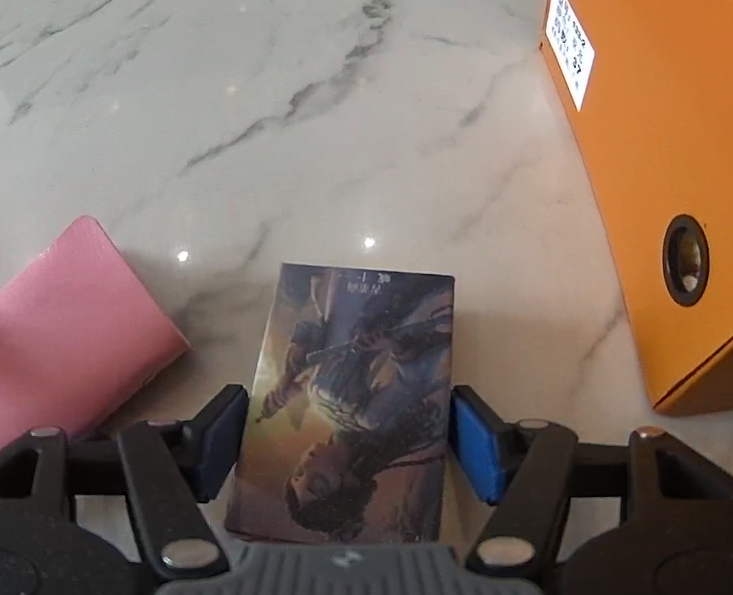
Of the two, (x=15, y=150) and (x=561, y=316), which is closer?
(x=561, y=316)

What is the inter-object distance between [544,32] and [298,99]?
5.45 inches

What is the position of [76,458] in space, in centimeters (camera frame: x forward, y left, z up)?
(8.3, 5.1, -2.9)

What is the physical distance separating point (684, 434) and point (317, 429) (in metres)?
0.125

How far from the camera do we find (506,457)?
0.323 feet

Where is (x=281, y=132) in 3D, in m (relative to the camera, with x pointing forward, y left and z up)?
(0.238, 0.039, 0.076)

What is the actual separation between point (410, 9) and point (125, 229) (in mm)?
212

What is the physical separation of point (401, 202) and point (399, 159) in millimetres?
24

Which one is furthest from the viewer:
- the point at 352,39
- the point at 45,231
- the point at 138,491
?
the point at 352,39

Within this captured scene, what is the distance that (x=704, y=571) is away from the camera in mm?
49

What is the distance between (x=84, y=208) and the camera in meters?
0.221

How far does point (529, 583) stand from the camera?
0.185 feet

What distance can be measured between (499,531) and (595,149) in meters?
0.184

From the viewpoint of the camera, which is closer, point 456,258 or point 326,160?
point 456,258

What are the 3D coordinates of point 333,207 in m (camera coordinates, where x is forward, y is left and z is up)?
(0.212, 0.013, 0.036)

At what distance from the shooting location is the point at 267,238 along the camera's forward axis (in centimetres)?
20.6

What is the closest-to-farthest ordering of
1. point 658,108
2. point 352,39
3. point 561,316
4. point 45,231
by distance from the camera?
1. point 658,108
2. point 561,316
3. point 45,231
4. point 352,39

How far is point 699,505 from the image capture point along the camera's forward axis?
6.2 cm

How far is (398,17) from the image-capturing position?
0.288 meters

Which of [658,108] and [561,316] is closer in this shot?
[658,108]

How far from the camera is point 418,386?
0.132 meters

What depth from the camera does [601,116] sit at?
0.193 meters

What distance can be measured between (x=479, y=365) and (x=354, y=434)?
64 mm
